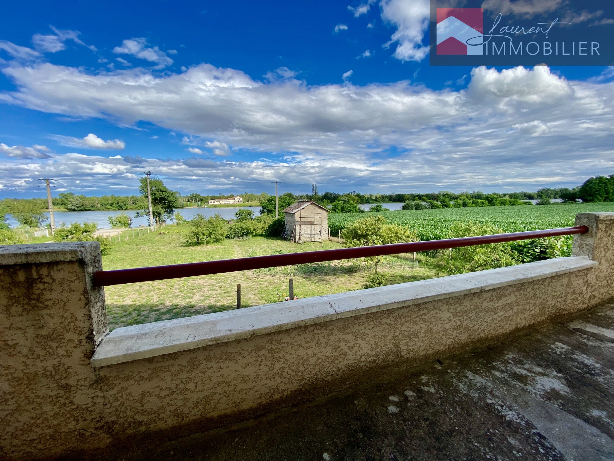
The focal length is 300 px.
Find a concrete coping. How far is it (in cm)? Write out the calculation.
Position in the image: (309, 312)
Edge pixels: (95, 353), (592, 260)
Span in the image = sqrt((592 - 95)**2 + (353 - 260)**2) = 506 px
True span ~ 327.0 cm
Distance = focal length * true span / span in the image = 300 * 327.0 / 506 = 193.9 cm
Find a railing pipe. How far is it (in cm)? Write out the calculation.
Position in the image: (311, 259)
Edge pixels: (94, 281), (587, 229)
Span in the image = sqrt((587 - 94)**2 + (281 - 229)**2) = 496 px
True span ~ 313.1 cm
Distance = focal length * true span / span in the image = 300 * 313.1 / 496 = 189.4 cm
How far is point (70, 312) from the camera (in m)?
1.77
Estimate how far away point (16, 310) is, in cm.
173.9
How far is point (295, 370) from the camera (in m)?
1.96
